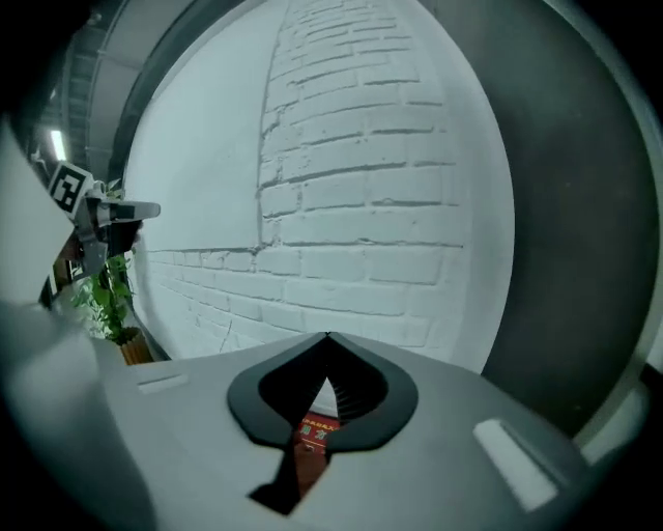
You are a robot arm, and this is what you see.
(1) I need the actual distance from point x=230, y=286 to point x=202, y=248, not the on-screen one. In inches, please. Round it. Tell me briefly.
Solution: Somewhere around 5 in.
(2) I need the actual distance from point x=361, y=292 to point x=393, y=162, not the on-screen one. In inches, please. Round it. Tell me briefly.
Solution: Somewhere around 10 in.
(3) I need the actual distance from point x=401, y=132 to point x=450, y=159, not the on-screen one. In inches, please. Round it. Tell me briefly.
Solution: Somewhere around 4 in.
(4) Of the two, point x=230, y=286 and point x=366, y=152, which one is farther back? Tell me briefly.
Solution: Point x=230, y=286 is the farther one.
